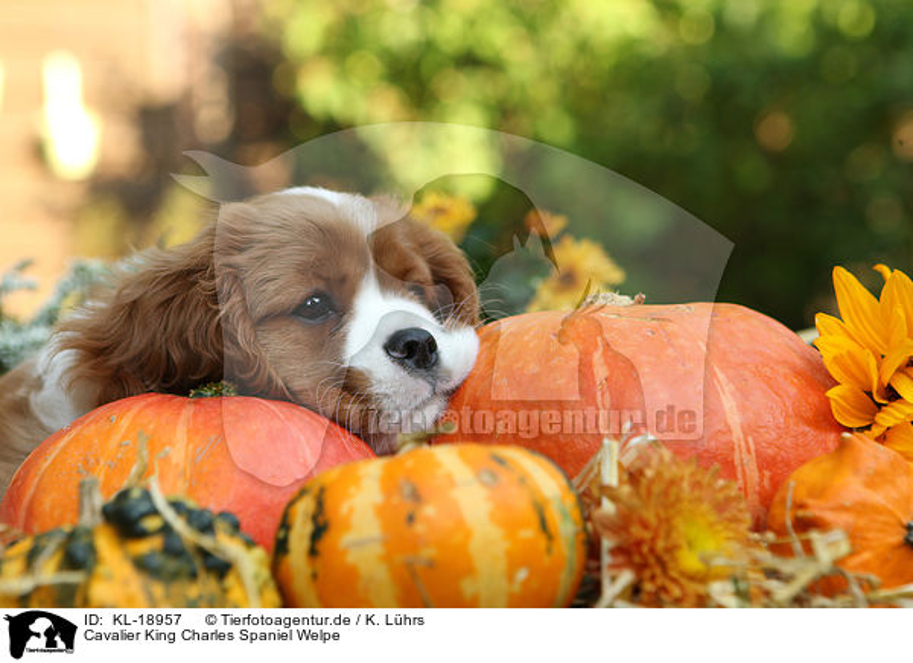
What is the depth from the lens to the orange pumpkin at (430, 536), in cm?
91.8
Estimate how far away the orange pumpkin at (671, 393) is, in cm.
104.4
